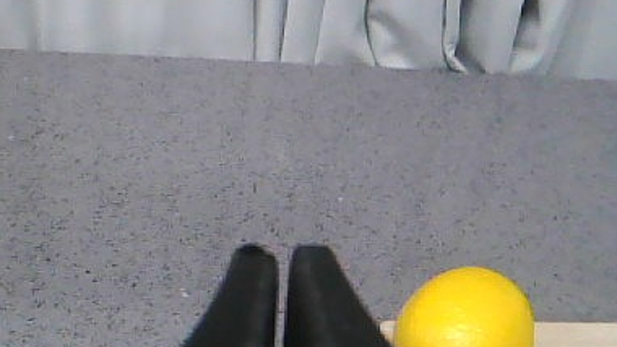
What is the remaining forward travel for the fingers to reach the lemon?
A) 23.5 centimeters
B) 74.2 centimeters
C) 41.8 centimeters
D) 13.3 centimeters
A) 23.5 centimeters
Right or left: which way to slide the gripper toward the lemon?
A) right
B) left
A) right
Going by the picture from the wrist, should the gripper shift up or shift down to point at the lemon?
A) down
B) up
A) down
